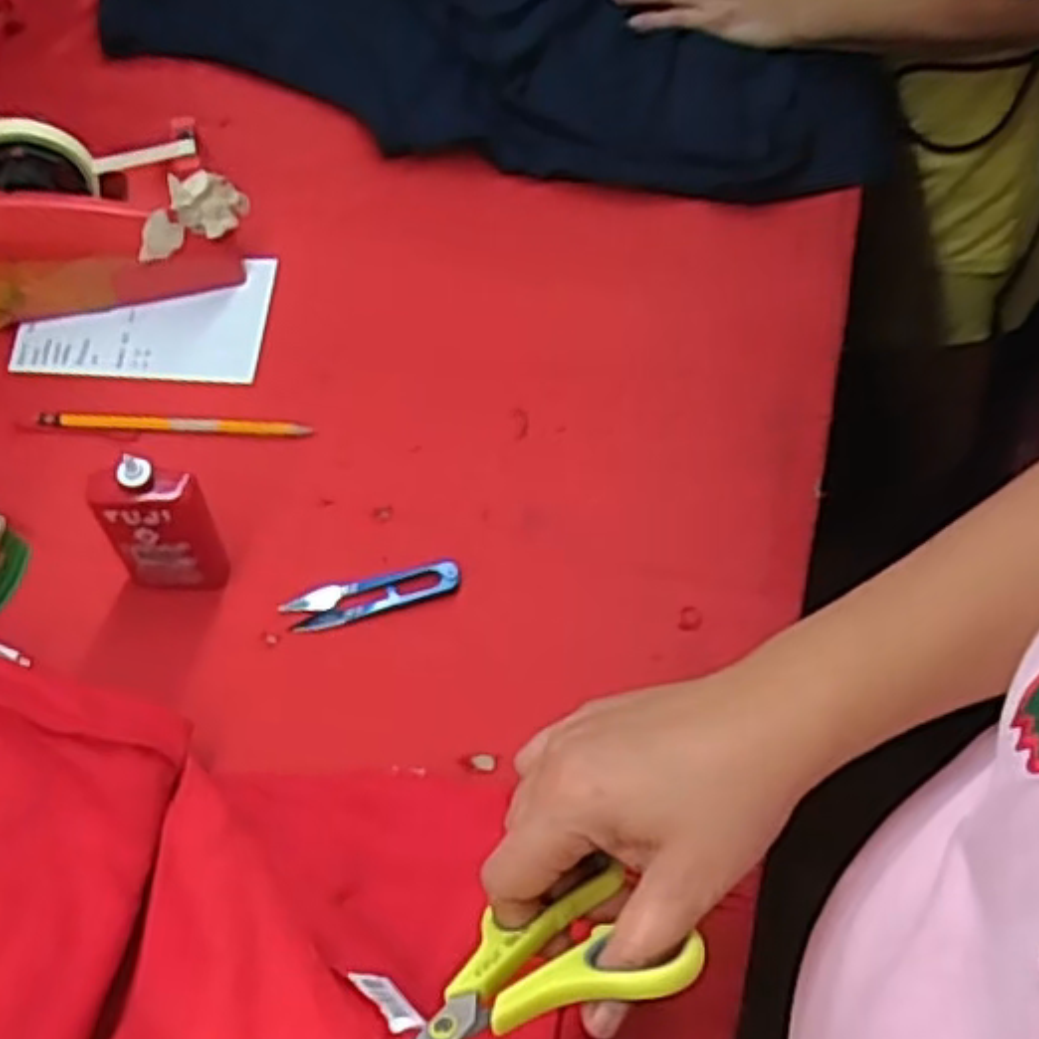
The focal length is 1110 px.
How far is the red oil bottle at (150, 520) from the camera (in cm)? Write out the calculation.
Edge pixels: (123, 453), (195, 589)
Physical size parallel to the image plane ≈ 8.6 cm
Size in pixels = √((195 - 123)² + (589 - 453)²) = 154 px
Depth = focal length · physical size / size in pixels = 1110 · 8.6 / 154 = 62.0 cm
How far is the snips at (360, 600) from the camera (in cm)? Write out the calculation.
Edge pixels: (281, 612), (460, 568)
Physical size parallel to the image plane ≈ 10.9 cm
Size in pixels = √((460 - 281)² + (612 - 568)²) = 184 px
Depth = focal length · physical size / size in pixels = 1110 · 10.9 / 184 = 65.8 cm
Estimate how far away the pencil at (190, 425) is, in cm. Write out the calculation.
Edge pixels: (34, 420), (313, 430)
Physical size parallel to the image plane ≈ 18.0 cm
Size in pixels = √((313 - 34)² + (430 - 420)²) = 279 px
Depth = focal length · physical size / size in pixels = 1110 · 18.0 / 279 = 71.6 cm
